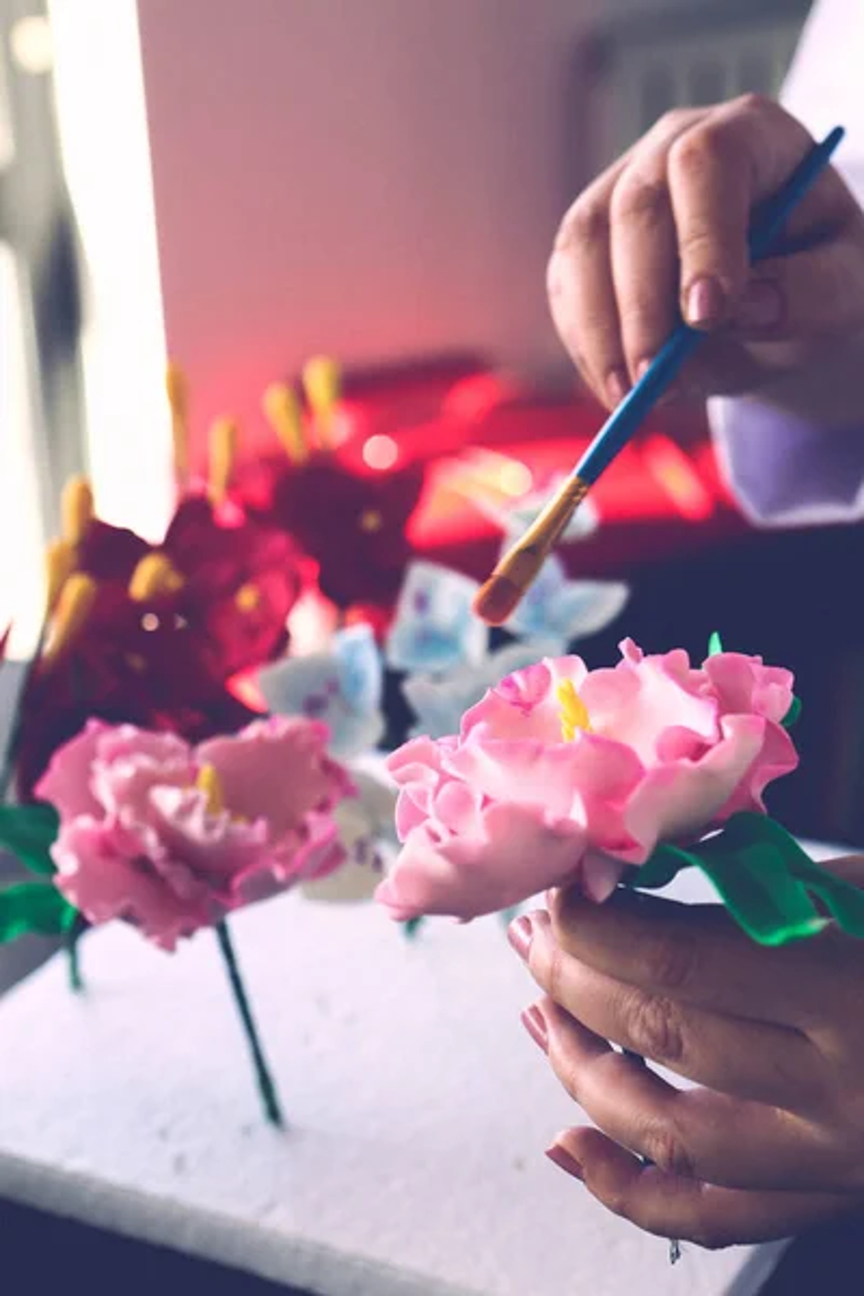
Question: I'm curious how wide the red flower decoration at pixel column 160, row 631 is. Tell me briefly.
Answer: Around 4 inches across.

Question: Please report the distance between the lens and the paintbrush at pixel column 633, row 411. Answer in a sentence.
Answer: The paintbrush at pixel column 633, row 411 sits about 24 inches away.

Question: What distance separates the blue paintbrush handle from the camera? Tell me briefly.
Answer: Looks like 26 inches.

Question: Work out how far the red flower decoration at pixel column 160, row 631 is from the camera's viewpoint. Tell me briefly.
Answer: Estimated at 27 inches.

